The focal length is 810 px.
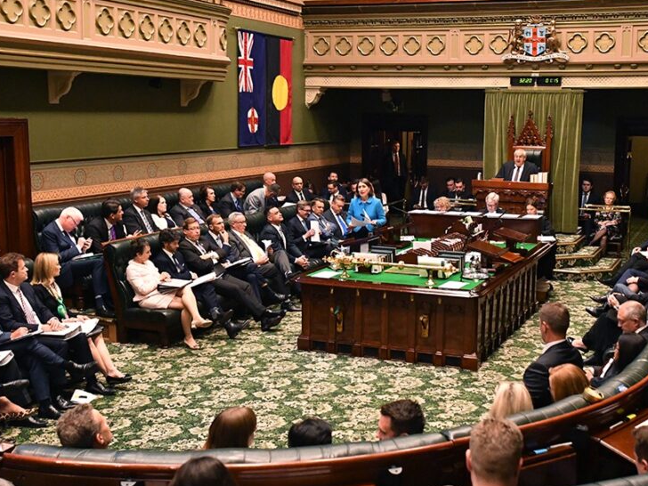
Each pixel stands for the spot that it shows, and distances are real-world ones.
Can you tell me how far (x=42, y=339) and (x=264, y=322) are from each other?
8.90ft

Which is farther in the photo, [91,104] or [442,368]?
[91,104]

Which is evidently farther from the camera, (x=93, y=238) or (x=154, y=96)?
(x=154, y=96)

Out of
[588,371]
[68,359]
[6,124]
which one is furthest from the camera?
[6,124]

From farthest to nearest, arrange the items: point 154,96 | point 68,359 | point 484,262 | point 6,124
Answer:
1. point 154,96
2. point 6,124
3. point 484,262
4. point 68,359

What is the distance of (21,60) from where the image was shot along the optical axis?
948 cm

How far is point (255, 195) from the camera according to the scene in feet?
42.5

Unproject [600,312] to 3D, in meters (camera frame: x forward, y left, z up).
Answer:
(8.61, -3.01, -0.76)

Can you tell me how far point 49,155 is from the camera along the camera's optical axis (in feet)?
36.0

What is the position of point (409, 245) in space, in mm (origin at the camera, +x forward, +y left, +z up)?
(10153, -1076, -28)

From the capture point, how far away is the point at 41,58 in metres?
9.71

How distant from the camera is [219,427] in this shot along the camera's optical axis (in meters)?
3.91

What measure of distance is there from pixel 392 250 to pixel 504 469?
567cm

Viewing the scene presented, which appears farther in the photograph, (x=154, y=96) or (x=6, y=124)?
(x=154, y=96)

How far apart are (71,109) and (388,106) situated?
8.54m

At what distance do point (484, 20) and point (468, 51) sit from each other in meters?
0.62

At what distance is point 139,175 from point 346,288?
18.7 ft

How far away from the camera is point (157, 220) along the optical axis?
35.8 feet

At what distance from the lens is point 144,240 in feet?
27.6

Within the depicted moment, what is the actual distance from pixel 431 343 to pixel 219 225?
316 cm

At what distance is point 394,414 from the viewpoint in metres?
4.11

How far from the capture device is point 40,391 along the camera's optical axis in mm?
6522

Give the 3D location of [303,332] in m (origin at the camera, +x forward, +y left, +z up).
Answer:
(8.23, 0.21, -0.91)
